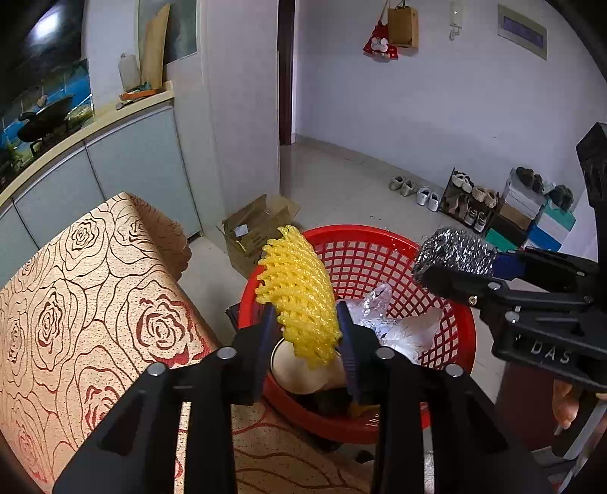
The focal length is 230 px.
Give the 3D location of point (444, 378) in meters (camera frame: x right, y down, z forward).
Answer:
(0.048, 0.043, 0.060)

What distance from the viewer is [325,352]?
10.5 centimetres

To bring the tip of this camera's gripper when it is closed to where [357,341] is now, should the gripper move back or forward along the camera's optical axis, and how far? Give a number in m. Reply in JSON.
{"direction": "back", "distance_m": 0.042}

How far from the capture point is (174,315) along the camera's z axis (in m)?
0.159

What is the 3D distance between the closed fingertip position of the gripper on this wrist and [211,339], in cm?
7.7

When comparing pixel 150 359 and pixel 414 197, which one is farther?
pixel 414 197

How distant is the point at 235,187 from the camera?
0.872 metres

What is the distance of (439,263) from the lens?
12.4cm

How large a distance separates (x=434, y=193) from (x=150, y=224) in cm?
170.9

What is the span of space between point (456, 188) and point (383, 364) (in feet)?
5.458

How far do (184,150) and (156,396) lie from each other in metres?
1.003

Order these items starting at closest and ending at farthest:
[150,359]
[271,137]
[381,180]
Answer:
[150,359] < [271,137] < [381,180]

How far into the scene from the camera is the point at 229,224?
93.0 centimetres

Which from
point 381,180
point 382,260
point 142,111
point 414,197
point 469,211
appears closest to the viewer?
point 382,260

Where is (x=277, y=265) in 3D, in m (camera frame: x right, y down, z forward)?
(-0.014, 0.007, 0.126)

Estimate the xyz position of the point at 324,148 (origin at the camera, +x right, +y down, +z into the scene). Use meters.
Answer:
(0.199, -0.978, 2.043)

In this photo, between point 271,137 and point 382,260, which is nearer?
point 382,260

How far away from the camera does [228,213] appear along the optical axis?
2.996 feet

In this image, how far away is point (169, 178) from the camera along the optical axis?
2.817 ft

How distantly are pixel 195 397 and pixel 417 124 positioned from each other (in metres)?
1.879

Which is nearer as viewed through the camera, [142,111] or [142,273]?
[142,273]

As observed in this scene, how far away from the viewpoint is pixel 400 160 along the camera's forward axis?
5.476ft

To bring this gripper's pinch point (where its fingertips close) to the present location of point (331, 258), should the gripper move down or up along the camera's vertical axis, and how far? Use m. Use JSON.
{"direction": "up", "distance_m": 0.029}

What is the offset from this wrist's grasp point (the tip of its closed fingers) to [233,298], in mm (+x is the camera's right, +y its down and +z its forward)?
(-301, 164, 835)

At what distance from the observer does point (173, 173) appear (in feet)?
2.840

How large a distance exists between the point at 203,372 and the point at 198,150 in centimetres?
88.7

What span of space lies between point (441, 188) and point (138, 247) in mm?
1901
